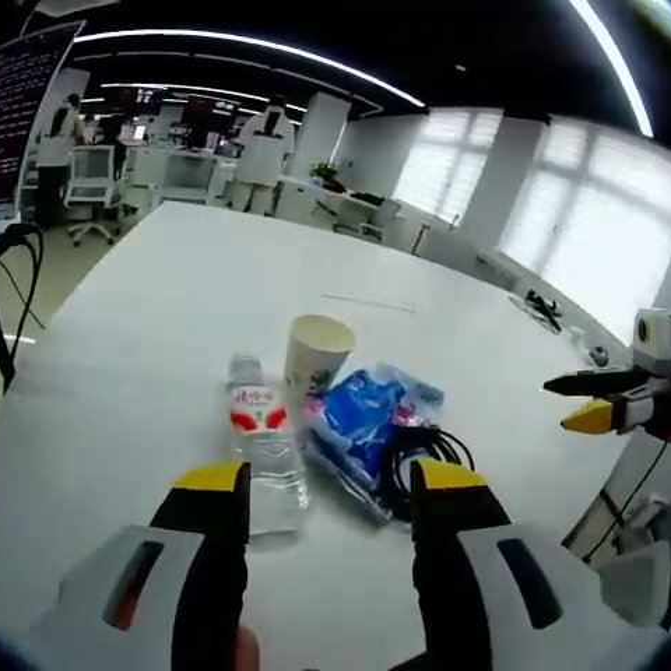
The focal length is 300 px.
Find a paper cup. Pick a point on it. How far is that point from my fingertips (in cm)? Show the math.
Where the fingertips would meet: at (324, 448), depth ≈ 12.4 cm
Paper cup: at (322, 341), depth ≈ 30.2 cm
Ahead = object depth - fingertip depth = 30.2 - 12.4 = 17.8 cm
Right of the fingertips ≈ -0.5 cm
Down from the fingertips ≈ -4.3 cm
Total distance = √(ahead² + right² + down²) = √(17.8² + (-0.5)² + (-4.3)²) = 18.3 cm
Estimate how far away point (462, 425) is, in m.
0.380
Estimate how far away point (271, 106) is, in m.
2.108
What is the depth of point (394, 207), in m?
3.186
